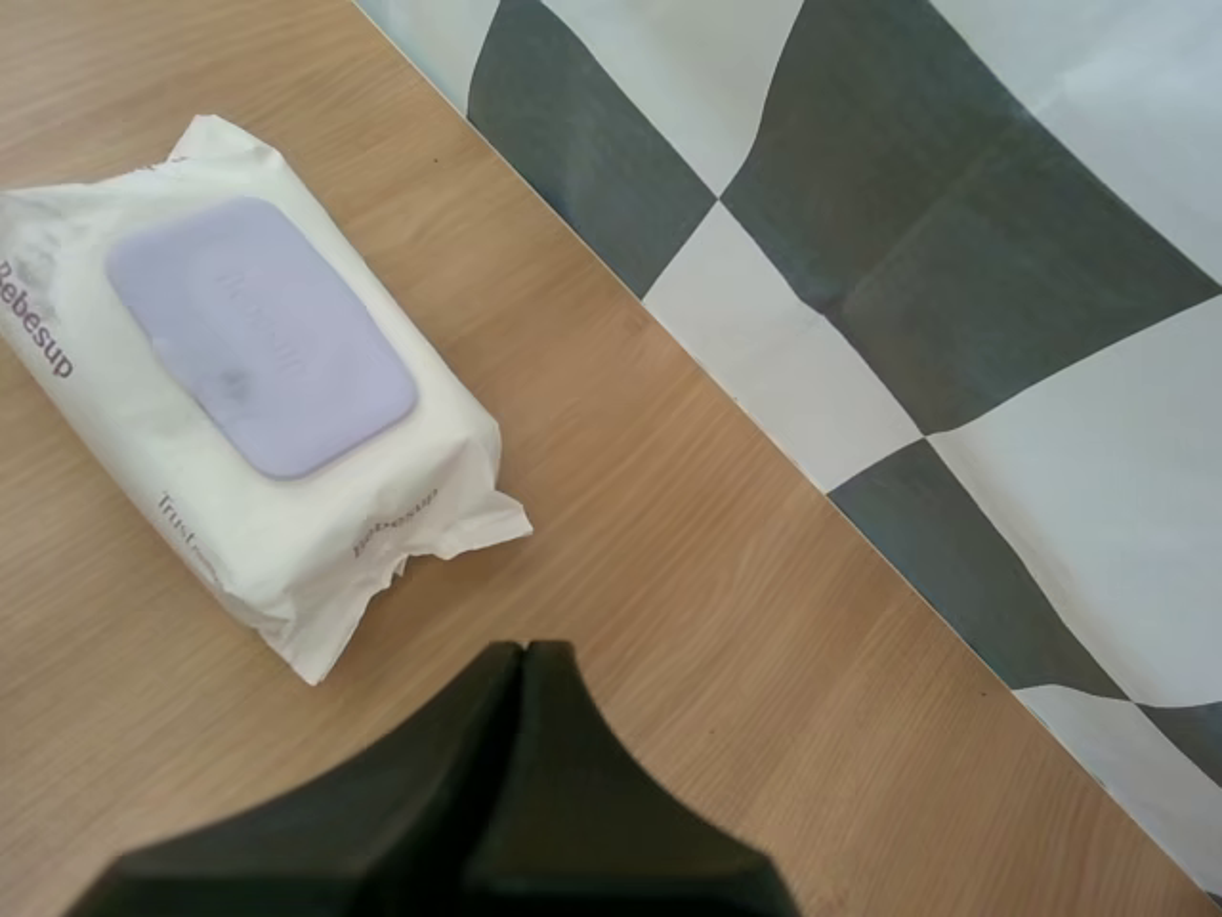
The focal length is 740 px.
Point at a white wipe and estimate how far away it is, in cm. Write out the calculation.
Position in the image: (294, 554)
Edge pixels: (92, 186), (400, 570)
Apparent size = sqrt((400 - 92)^2 + (570 - 186)^2) = 492 px
Real size: about 18.6 cm
Distance from the camera = focal length * real size / apparent size = 740 * 18.6 / 492 = 28.0 cm
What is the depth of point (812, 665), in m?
0.39
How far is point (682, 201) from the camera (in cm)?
38.1
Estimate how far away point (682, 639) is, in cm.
36.8
